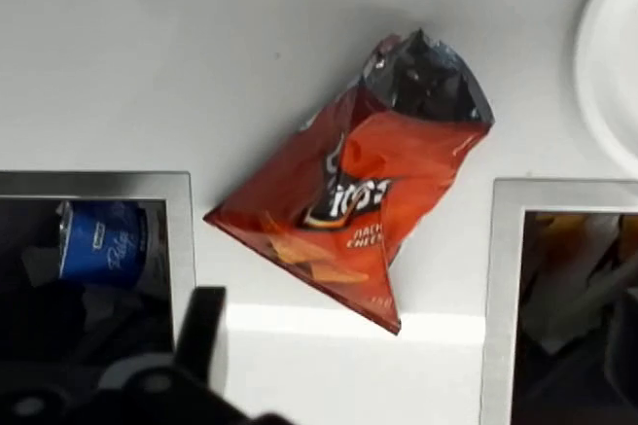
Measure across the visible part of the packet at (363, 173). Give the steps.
Real size ≈ 14.9 cm
Opposite edges: (299, 277), (443, 45)
Size in the image = √((443 − 299)² + (277 − 45)²) = 273 px
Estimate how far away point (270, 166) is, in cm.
40.3
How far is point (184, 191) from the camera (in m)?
0.448
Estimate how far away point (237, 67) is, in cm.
42.3
